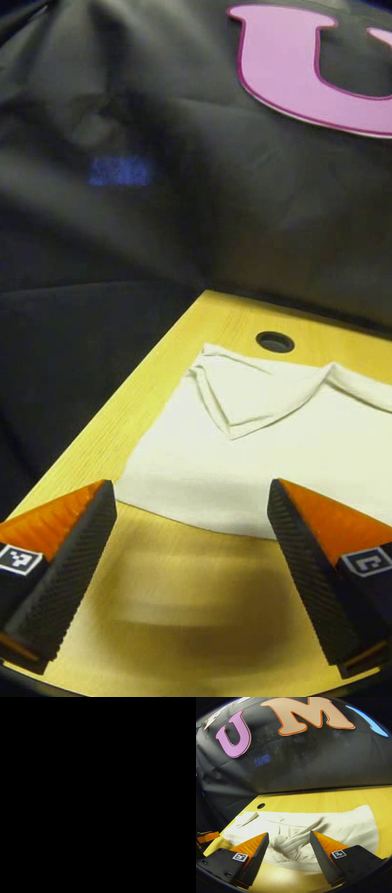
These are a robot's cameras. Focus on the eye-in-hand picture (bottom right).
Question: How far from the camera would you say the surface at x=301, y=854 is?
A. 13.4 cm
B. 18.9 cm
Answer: B

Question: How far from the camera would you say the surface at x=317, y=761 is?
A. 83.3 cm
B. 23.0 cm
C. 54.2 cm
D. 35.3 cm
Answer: D

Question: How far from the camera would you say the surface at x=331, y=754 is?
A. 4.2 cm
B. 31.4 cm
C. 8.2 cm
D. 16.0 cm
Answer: B

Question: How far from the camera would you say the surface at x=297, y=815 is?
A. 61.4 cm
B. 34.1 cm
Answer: B

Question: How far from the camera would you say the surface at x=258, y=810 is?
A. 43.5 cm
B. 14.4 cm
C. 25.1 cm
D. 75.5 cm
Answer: A

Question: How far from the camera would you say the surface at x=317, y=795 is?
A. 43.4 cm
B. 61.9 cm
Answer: A

